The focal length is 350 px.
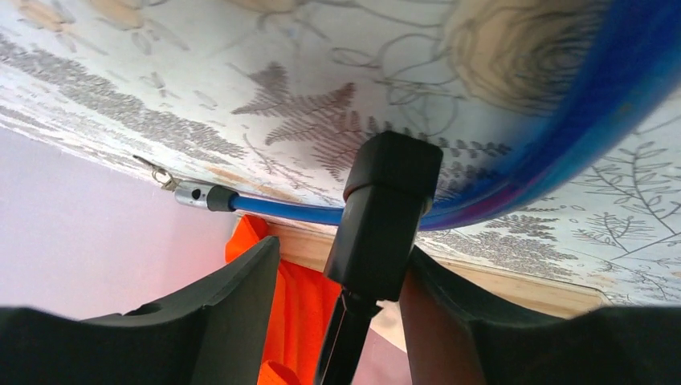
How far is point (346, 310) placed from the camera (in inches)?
4.20

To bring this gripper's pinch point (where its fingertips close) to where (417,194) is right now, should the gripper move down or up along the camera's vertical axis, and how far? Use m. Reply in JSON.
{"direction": "up", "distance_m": 0.019}

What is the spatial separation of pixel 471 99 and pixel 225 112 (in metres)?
0.092

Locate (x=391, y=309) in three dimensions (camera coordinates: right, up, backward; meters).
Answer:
(0.059, -0.136, -0.415)

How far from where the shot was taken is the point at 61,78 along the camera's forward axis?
148 millimetres

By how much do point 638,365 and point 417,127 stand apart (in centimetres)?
7.2

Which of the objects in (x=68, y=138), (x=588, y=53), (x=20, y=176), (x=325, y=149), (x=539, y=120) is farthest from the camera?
(x=20, y=176)

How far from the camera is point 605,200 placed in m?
0.105

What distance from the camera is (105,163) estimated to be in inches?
17.47

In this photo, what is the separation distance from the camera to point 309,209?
10.92 inches

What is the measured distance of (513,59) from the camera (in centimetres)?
6.0

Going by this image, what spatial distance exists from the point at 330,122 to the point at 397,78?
0.123 ft

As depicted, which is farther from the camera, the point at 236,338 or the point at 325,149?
the point at 325,149

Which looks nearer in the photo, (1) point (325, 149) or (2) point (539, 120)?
(2) point (539, 120)

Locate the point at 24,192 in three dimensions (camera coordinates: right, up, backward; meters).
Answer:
(-0.425, 0.005, -0.457)

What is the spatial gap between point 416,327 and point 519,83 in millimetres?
75

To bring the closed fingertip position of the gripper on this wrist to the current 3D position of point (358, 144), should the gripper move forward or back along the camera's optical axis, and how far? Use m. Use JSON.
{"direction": "back", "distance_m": 0.028}

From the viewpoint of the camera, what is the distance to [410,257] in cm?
11.4

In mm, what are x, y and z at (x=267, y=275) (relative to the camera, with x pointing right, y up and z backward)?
(-27, -29, -124)

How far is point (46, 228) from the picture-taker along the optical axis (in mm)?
476

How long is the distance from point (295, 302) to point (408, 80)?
0.527 m

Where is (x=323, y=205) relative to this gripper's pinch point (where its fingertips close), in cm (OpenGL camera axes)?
(-1.2, 1.1, -11.3)

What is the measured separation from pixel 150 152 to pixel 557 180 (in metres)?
0.272

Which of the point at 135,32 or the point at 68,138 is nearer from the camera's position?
the point at 135,32

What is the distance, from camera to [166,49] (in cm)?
9.4

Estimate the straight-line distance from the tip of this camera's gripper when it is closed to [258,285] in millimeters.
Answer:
46

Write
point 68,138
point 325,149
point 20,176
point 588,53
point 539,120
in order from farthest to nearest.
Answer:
1. point 20,176
2. point 68,138
3. point 325,149
4. point 539,120
5. point 588,53
